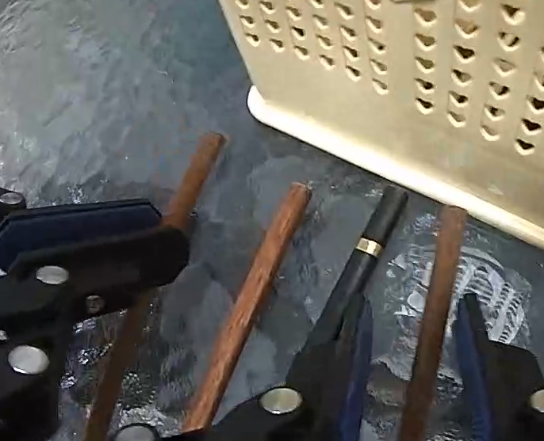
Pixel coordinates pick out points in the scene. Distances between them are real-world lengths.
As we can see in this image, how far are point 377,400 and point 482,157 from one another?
0.071 metres

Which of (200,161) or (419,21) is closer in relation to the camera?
(419,21)

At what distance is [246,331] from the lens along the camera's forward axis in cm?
13.8

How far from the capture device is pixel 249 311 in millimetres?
139

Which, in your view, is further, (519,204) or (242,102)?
(242,102)

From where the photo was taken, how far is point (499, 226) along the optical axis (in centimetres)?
13.3

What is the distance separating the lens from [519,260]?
0.426 ft

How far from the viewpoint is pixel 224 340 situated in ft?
0.449

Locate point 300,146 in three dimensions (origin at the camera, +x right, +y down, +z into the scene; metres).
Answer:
(0.010, -0.026, 0.169)

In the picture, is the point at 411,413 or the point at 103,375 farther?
the point at 103,375

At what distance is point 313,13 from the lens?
11.2 cm

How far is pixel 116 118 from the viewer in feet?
0.657

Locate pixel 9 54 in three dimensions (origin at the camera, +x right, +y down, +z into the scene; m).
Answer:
(-0.168, -0.093, 0.257)

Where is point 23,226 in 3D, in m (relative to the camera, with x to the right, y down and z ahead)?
(-0.069, 0.003, 0.122)

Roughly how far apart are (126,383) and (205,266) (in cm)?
4.6

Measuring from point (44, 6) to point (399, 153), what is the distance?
0.858ft

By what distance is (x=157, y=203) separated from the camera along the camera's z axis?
17.3cm

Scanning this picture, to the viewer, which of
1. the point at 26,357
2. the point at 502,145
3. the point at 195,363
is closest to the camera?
the point at 26,357

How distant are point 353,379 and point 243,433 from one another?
0.085 ft

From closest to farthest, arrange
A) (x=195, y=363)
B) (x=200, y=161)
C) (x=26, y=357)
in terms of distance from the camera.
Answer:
(x=26, y=357)
(x=195, y=363)
(x=200, y=161)

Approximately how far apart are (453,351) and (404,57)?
0.259 ft

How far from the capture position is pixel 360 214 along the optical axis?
15.0 cm

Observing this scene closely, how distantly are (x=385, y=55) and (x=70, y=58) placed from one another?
0.190 metres
